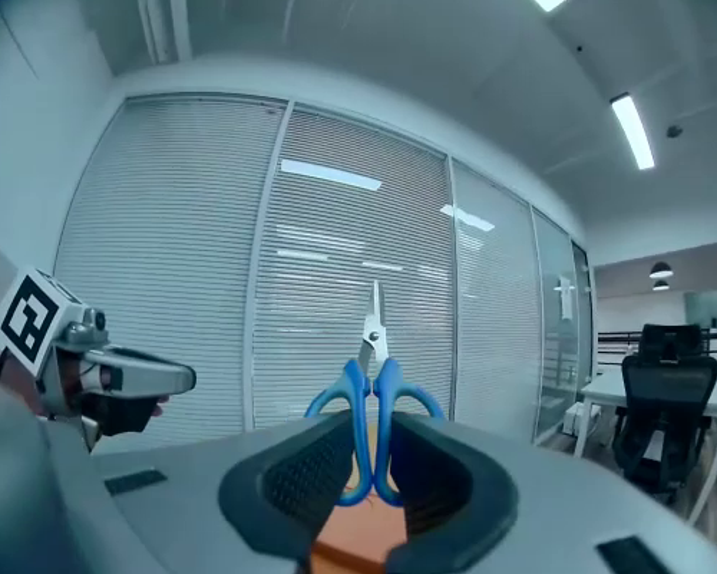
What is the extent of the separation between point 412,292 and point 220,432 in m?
1.12

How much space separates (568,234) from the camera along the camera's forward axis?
2.09 metres

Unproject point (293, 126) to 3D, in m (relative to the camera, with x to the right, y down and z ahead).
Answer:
(-0.368, -0.879, 1.054)

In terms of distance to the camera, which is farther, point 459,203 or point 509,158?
point 509,158

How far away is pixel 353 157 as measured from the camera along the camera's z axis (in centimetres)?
114.3

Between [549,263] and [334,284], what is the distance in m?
2.21

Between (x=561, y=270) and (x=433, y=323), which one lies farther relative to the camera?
(x=561, y=270)

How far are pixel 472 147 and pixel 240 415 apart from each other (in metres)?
2.40

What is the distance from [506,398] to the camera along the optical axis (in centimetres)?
126.3

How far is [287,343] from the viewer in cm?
88.0

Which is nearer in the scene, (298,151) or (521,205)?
(298,151)

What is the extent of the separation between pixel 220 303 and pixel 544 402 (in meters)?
2.64

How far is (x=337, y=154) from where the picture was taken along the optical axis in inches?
43.85

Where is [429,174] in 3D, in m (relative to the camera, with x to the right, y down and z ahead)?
(0.453, -0.753, 1.319)

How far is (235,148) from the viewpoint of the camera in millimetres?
945

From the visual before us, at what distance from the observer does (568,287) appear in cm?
187.9

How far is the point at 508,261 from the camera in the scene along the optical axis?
4.809 feet

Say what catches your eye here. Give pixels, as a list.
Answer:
- box (350, 557)
- scissors (372, 376)
